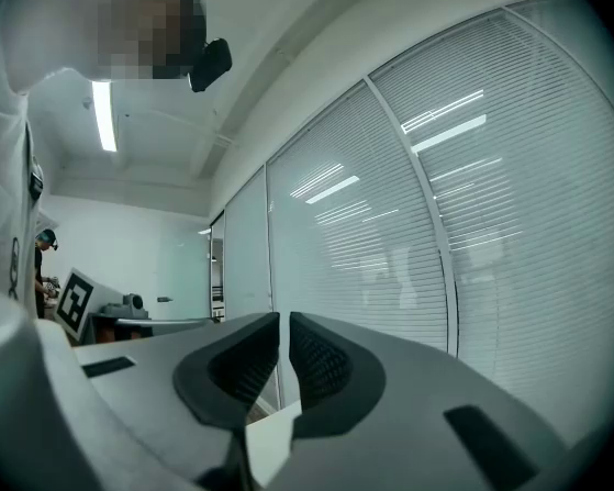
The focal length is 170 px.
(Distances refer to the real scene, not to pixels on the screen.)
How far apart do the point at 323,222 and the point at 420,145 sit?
60.7 cm

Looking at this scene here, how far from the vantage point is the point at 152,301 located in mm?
1911

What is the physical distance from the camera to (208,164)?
103.03 inches

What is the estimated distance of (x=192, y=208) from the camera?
8.629 feet

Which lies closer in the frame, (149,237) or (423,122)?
(423,122)

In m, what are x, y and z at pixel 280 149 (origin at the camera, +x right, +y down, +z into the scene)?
(-0.212, -0.807, 1.260)

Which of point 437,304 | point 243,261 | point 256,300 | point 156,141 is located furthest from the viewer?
point 156,141

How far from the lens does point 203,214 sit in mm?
2761

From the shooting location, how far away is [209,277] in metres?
2.648

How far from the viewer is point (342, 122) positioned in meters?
0.864

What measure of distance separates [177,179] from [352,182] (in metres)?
3.284

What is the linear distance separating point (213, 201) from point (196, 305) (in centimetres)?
187.7

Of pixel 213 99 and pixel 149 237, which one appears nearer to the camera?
pixel 213 99

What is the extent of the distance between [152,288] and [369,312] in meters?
2.990

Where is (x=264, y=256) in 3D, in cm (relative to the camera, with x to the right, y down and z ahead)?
(-34.6, 9.1, 131.2)

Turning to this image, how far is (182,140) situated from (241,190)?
164.5cm

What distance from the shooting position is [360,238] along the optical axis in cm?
77.8

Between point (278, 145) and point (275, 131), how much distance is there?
25.3 centimetres

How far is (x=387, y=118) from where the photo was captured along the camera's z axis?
2.171ft

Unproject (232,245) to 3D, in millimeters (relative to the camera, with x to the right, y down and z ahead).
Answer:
(-869, 6, 1817)

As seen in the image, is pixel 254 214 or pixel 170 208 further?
pixel 170 208

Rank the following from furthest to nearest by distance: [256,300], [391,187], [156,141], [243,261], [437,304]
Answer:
[156,141], [243,261], [256,300], [391,187], [437,304]

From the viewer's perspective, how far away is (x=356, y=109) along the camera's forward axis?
2.585ft
